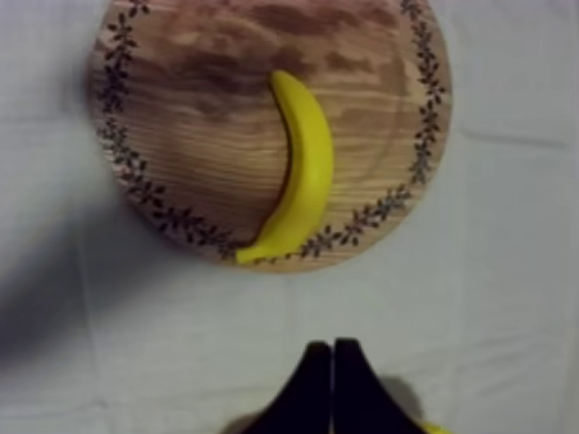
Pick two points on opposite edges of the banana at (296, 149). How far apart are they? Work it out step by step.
Real size: about 12.6 cm
Edges: (276, 257), (308, 91)
Apparent size = sqrt((308 - 276)^2 + (257 - 91)^2) = 169 px
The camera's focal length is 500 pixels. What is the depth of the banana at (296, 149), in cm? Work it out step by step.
Distance = focal length * real size / apparent size = 500 * 12.6 / 169 = 37.3 cm
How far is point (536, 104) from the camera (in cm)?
48.6
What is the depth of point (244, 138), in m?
0.369
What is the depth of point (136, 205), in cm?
33.5
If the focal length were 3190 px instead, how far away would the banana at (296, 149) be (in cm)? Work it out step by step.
Distance = focal length * real size / apparent size = 3190 * 12.6 / 169 = 237.8 cm
